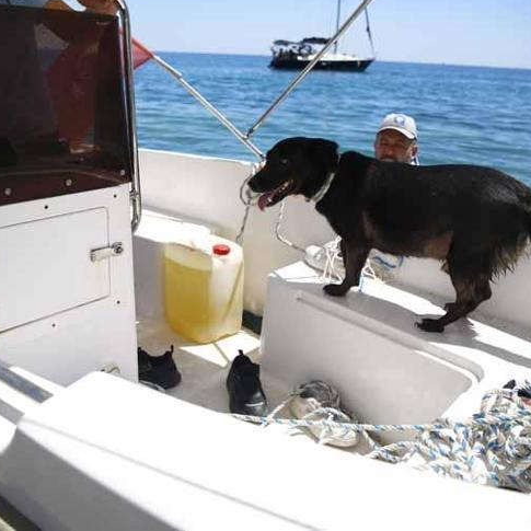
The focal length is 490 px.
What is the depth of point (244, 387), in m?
2.29
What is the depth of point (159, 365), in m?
2.45
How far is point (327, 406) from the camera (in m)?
2.19
